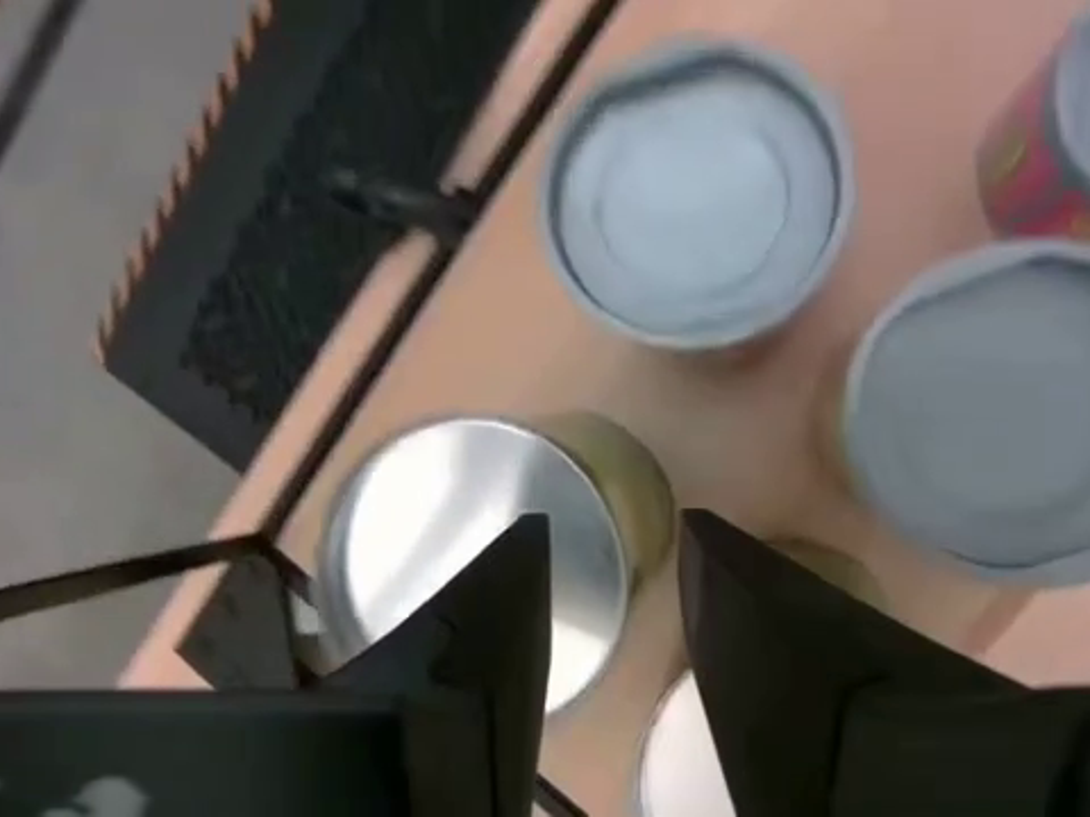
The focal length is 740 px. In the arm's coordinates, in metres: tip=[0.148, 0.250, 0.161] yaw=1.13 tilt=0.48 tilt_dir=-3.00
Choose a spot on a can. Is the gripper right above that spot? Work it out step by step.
Can: at (468, 473)
Going straight down, the gripper lands at: (634, 530)
Offset right in the picture ≈ -0.031 m
Offset up in the picture ≈ 0.010 m
Picture right, in the arm's axes = (cos(yaw), sin(yaw)) = (cos(1.13), sin(1.13)) = (0.427, 0.904)
Picture up, in the arm's axes = (-sin(yaw), cos(yaw)) = (-0.904, 0.427)
Move = offset right × picture right + offset up × picture up = -0.031 × (0.427, 0.904) + 0.010 × (-0.904, 0.427) = (-0.022, -0.024) m
New position = tip + move = (0.148, 0.250) + (-0.022, -0.024) = (0.126, 0.226) m
Distance to move = √((-0.022)² + (-0.024)²) = 0.033 m
Lined up (within 0.02 m)? 0.033 ≥ 0.02, so no
